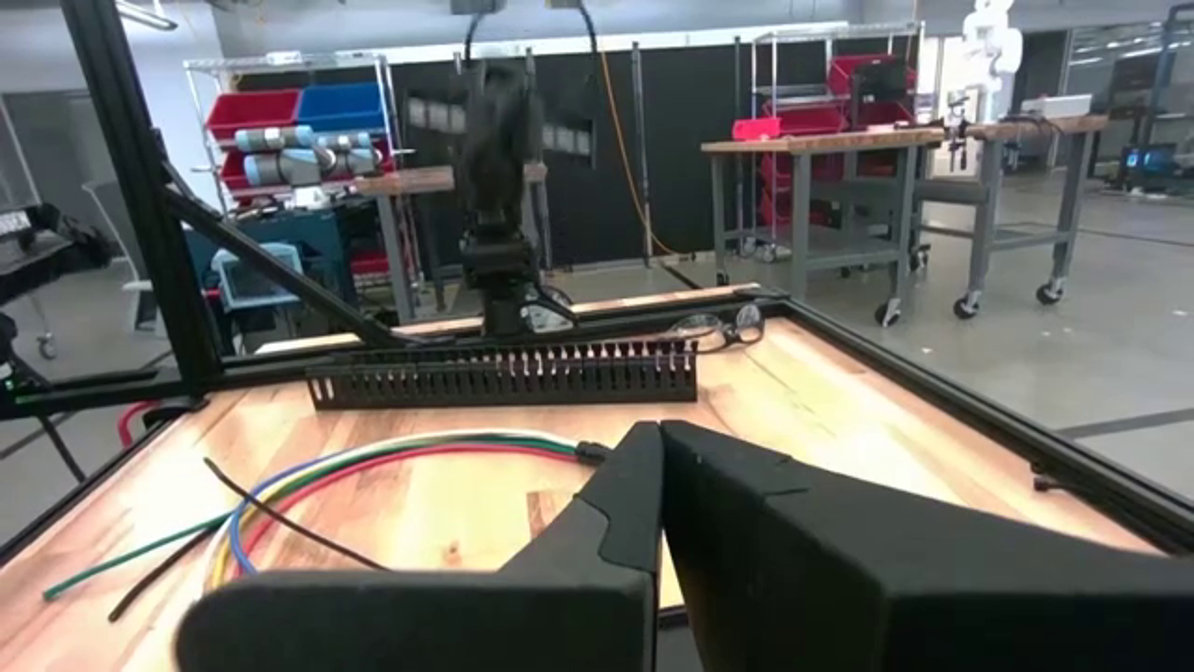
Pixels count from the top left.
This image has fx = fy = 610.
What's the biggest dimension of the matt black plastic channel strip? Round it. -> 0.40 m
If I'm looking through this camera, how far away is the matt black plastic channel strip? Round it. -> 0.59 m
